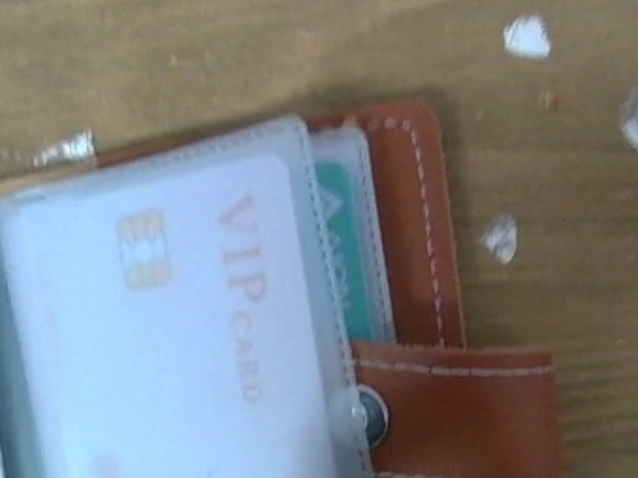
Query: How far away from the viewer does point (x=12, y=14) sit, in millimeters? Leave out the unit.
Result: 147
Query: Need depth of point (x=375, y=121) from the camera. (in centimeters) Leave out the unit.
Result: 11.6
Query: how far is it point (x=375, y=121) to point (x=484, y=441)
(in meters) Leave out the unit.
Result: 0.051
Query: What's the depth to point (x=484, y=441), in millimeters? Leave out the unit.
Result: 100
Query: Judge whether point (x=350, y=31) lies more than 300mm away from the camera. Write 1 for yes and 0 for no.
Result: 0
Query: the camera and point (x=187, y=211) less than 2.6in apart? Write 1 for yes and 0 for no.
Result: 0
